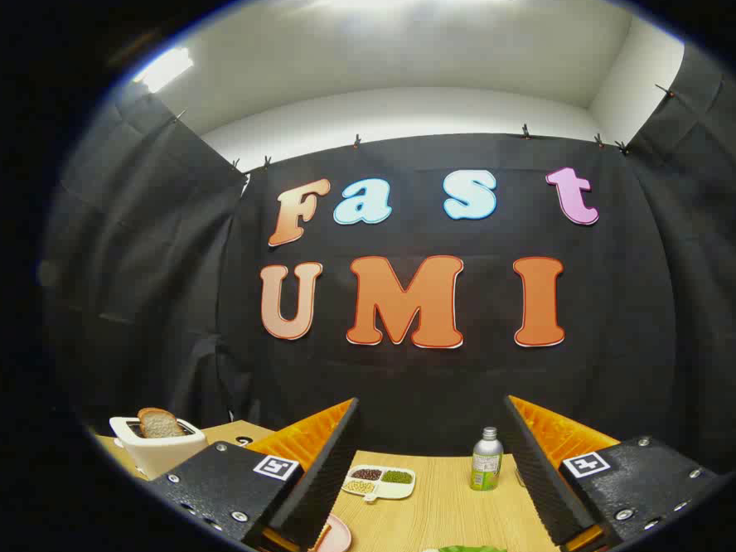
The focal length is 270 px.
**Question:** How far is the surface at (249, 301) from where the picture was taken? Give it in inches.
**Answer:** ~44.3 in

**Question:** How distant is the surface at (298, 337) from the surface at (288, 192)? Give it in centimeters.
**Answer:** ~79.4 cm

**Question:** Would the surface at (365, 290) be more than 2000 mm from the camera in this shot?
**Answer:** no

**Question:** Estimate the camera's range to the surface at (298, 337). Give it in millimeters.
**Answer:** ~959 mm

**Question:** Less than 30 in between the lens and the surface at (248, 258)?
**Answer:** no

